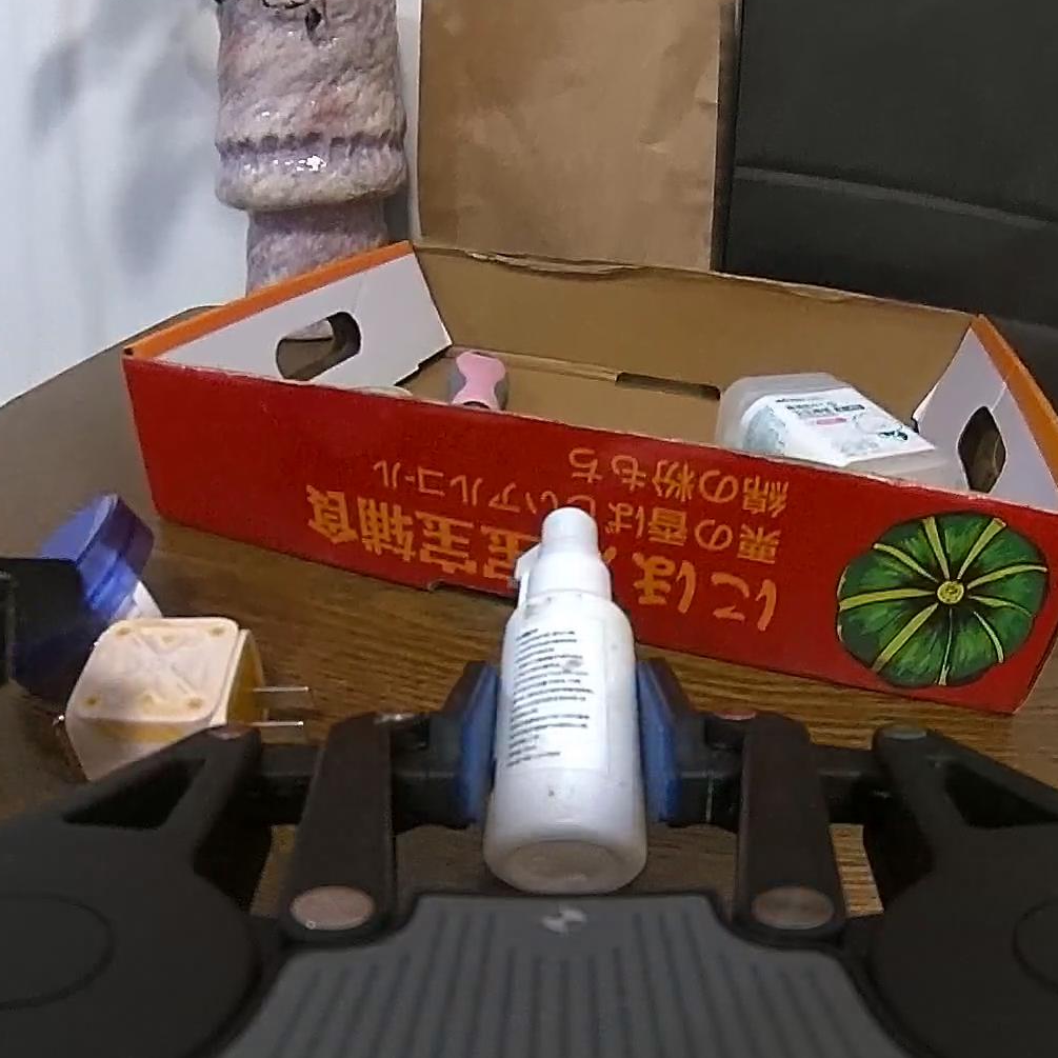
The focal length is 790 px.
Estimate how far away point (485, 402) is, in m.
0.329
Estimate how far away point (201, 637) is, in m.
0.176
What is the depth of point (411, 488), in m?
0.230
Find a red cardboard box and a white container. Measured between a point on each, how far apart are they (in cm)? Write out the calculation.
Red cardboard box: pixel (865, 581), depth ≈ 19.5 cm
White container: pixel (566, 804), depth ≈ 10.6 cm
Gap in the image plane ≈ 8.1 cm
Depth gap = 19.5 − 10.6 = 8.9 cm
Distance = √(gap in the image plane² + depth gap²) = √(8.1² + 8.9²) = 12.0 cm
